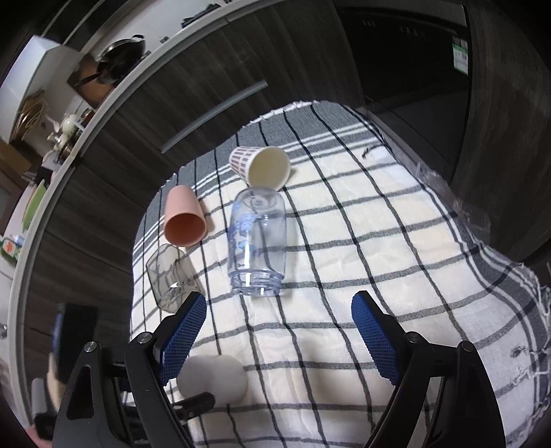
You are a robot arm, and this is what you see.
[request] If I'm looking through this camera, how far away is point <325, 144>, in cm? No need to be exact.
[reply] 33 centimetres.
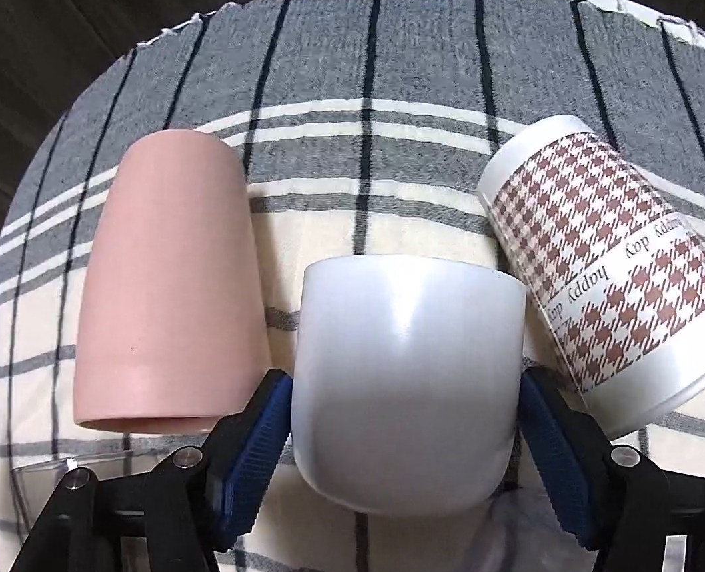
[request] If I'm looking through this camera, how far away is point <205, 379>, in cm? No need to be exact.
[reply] 11 centimetres.
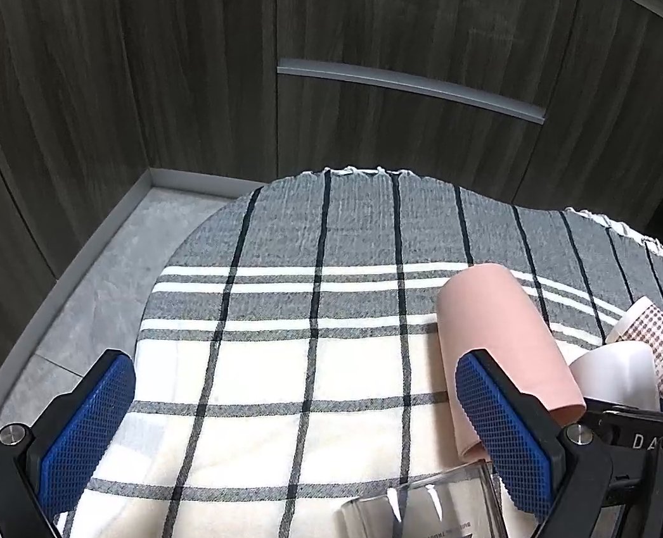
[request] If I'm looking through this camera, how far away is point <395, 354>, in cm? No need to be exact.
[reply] 25 centimetres.
